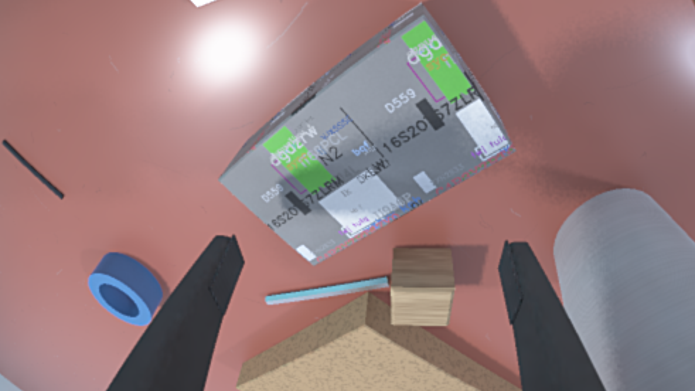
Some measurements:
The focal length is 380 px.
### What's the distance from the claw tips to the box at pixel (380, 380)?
14.0 centimeters

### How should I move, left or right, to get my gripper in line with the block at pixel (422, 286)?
right

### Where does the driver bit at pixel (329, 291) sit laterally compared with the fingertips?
left 2.9 centimeters

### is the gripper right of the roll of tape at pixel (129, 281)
yes

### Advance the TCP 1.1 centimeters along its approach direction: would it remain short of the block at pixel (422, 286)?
yes

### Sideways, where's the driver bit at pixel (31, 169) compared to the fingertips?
left 21.1 centimeters

